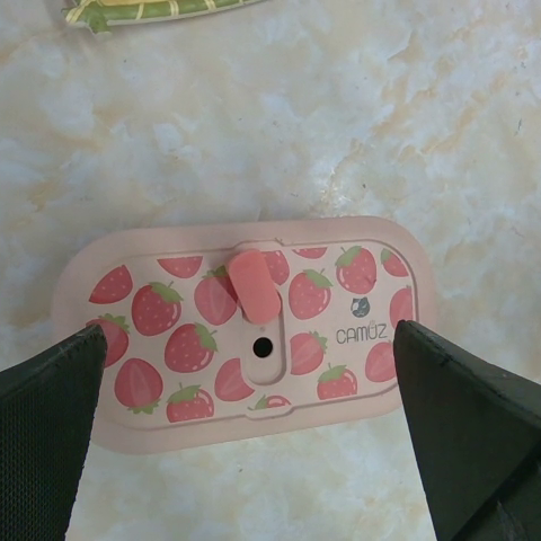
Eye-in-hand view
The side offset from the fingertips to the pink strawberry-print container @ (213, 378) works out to 18 millimeters to the left.
